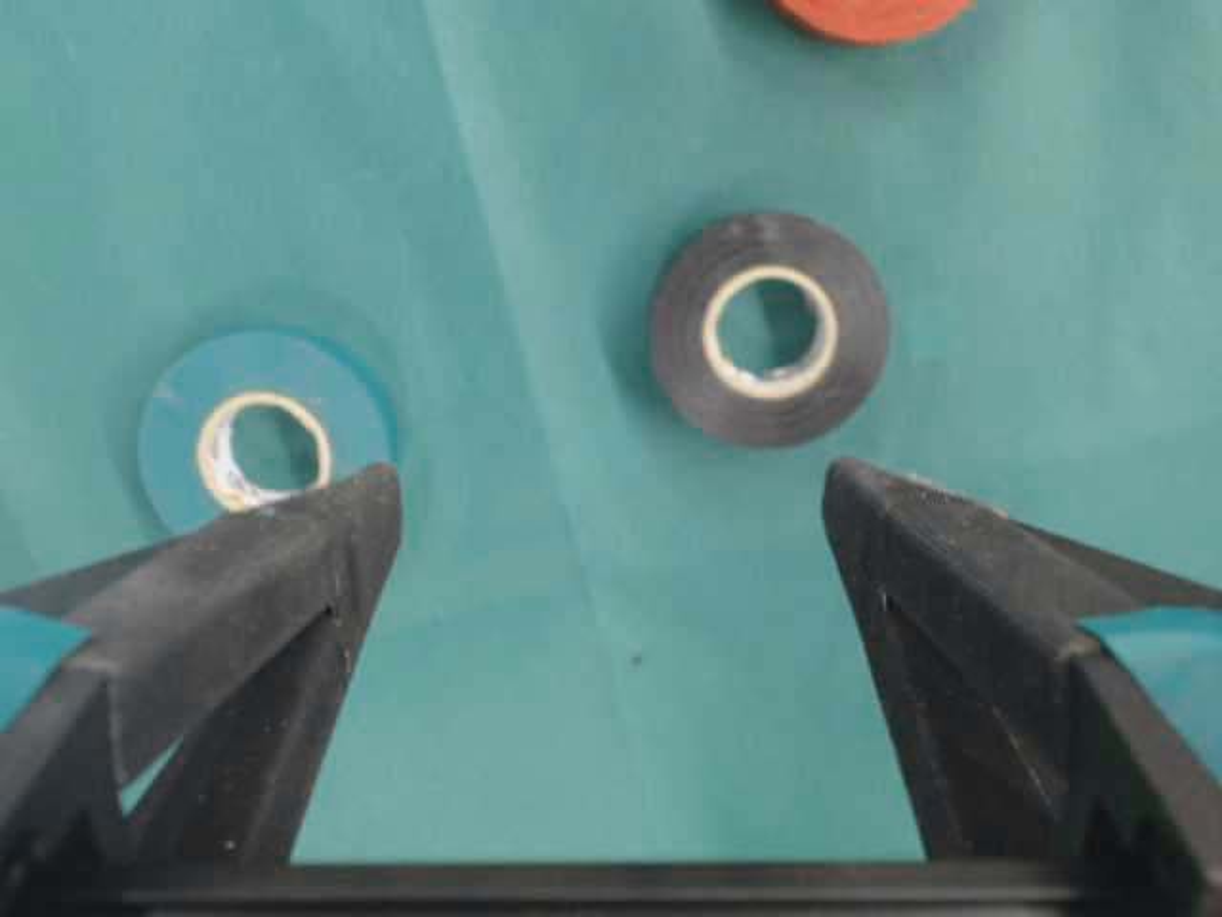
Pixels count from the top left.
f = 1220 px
1. Quick one: is the black tape roll at (795,402) under 4 cm wide?
A. Yes
B. No
B.
2. Find the distance between the black tape roll at (795,402) and the camera.
A. 49.8 cm
B. 23.8 cm
C. 34.4 cm
C.
3. Compare the depth of the blue tape at (1169,648) and the teal tape roll at (298,373). Which is farther?
A. the blue tape
B. the teal tape roll
B.
4. Distance from the blue tape at (1169,648) to the black tape roll at (795,402)?
A. 43.7 cm
B. 25.3 cm
B.
